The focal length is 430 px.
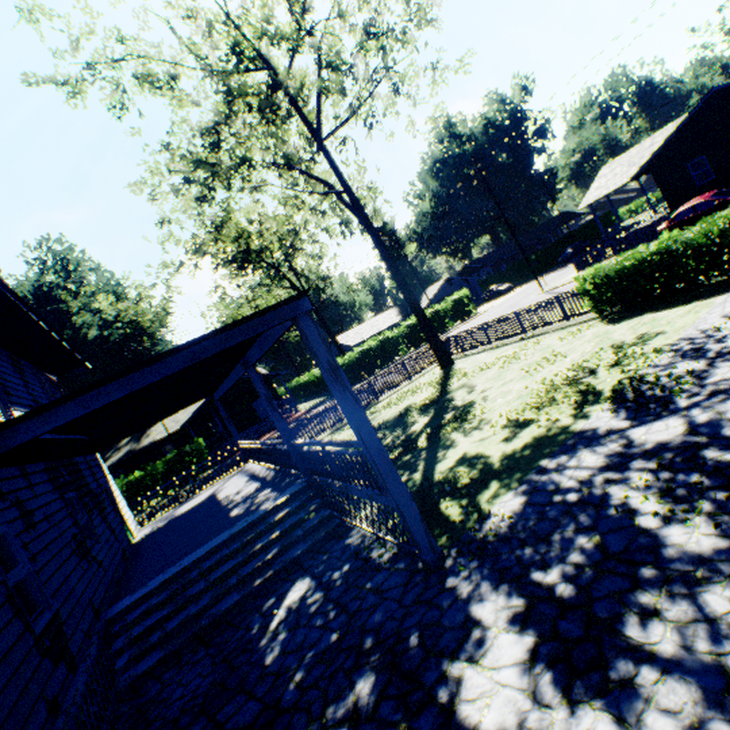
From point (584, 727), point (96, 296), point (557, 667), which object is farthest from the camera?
point (96, 296)

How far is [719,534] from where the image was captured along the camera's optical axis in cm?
436

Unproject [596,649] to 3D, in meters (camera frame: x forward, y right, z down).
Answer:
(3.95, 2.09, 2.55)

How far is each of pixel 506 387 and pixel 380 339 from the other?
3052 centimetres

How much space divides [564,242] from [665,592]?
61.0 metres

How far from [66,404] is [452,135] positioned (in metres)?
84.4

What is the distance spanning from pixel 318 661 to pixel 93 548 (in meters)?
7.72

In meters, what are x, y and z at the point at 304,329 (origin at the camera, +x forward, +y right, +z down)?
(6.27, -0.86, -0.53)

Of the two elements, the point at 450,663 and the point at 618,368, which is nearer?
the point at 450,663

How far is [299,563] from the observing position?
923 cm

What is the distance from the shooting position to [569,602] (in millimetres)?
4592

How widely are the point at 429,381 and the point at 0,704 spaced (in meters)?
18.7

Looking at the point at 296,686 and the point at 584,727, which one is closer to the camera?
the point at 584,727

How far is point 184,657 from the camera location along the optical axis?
8003 millimetres

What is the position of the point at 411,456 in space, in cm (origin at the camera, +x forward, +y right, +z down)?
(1204, 131, 249)

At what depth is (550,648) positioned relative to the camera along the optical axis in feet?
13.8

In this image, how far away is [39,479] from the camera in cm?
975

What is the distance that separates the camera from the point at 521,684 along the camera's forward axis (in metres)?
4.04

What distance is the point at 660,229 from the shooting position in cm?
2332

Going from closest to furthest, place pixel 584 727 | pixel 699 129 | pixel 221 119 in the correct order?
pixel 584 727, pixel 221 119, pixel 699 129

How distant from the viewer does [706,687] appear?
10.6 feet

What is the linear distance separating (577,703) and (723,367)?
661 centimetres

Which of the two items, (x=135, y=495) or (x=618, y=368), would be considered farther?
(x=135, y=495)
